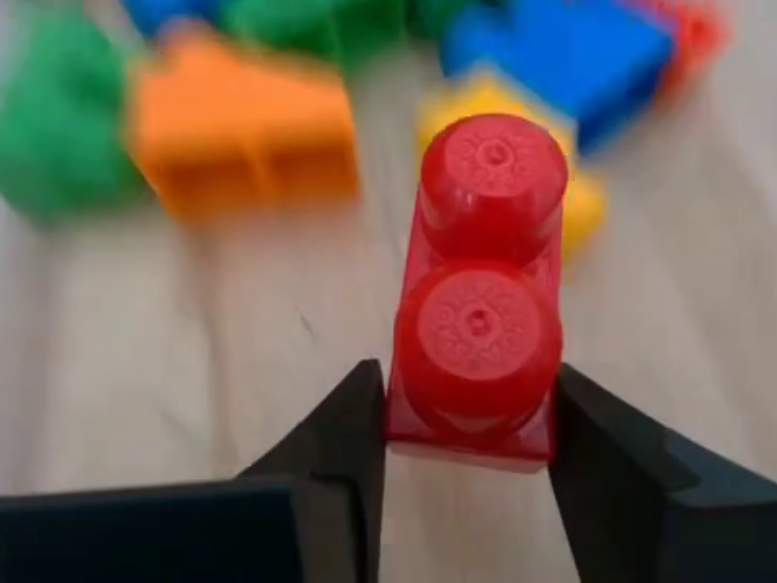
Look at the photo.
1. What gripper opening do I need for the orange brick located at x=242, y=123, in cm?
About 6.2 centimetres
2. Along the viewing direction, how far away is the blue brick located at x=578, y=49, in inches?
About 6.8 inches
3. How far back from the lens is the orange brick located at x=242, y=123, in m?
About 0.148 metres
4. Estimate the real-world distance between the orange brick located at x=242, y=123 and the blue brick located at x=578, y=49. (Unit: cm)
About 11.1 centimetres
